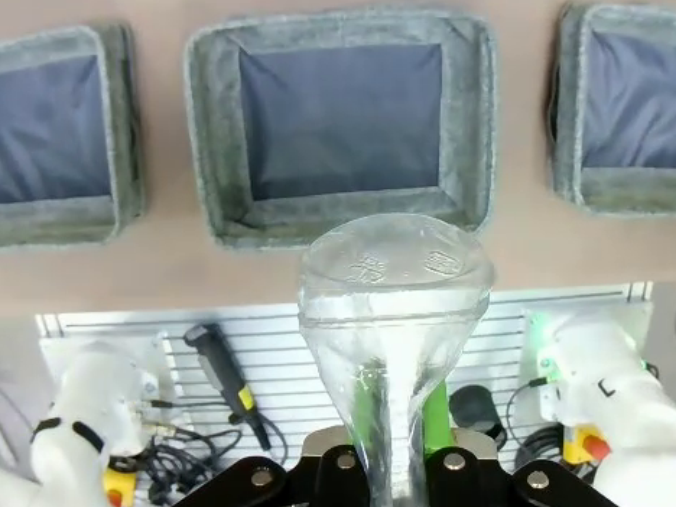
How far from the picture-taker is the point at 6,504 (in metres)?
0.48

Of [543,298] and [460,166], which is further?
[543,298]

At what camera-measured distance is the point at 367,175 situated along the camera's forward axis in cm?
56.2

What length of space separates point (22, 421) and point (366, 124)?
196.6 centimetres

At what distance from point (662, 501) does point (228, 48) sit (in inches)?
26.81

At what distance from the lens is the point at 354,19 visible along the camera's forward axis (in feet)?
1.60

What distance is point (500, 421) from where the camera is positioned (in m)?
0.80

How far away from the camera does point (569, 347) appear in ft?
2.51

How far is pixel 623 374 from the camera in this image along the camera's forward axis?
660 millimetres

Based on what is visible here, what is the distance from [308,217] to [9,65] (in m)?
0.40

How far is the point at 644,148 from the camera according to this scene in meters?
0.54

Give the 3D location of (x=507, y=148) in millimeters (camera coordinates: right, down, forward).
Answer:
(186, -118, 552)

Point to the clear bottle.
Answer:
(396, 292)

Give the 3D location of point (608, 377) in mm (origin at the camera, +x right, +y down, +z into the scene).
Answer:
(386, 177, 669)

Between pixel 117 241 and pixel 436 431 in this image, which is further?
pixel 117 241

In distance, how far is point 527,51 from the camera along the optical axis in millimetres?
509

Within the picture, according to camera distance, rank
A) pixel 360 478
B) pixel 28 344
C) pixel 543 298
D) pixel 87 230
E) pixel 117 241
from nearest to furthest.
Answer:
pixel 360 478 < pixel 87 230 < pixel 117 241 < pixel 543 298 < pixel 28 344

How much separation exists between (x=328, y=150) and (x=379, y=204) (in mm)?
81
